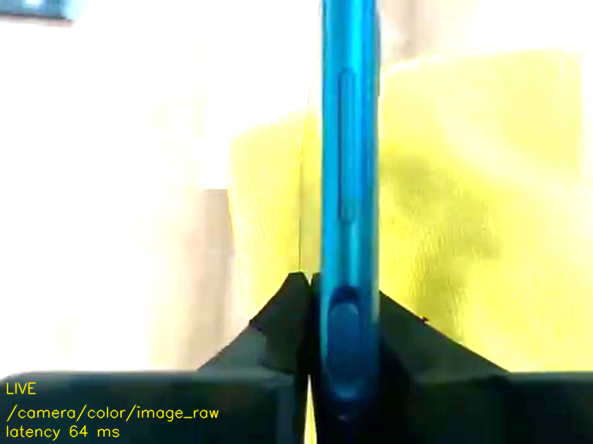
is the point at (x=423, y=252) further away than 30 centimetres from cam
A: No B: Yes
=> A
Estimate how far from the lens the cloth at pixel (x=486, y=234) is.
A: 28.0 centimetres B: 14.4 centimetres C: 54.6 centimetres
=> B
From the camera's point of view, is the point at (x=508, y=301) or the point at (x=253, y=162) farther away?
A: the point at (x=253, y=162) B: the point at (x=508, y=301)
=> A
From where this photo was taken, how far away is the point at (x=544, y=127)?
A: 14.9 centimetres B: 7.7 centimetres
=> A
